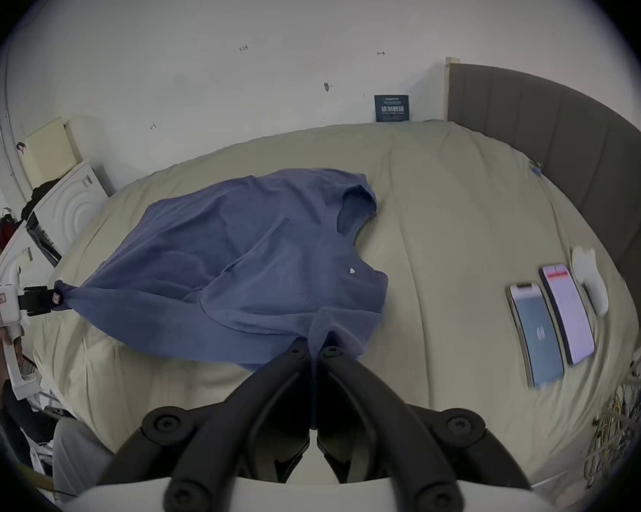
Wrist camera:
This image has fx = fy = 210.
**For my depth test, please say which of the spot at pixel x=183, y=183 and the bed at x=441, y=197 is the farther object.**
the spot at pixel x=183, y=183

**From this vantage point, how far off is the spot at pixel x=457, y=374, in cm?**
around 16.2 cm

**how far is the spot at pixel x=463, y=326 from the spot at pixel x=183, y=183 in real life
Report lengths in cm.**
around 83.2 cm

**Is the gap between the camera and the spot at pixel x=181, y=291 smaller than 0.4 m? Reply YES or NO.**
YES

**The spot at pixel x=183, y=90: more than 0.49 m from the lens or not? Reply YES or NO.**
YES

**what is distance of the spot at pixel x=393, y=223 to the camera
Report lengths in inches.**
around 12.3 in

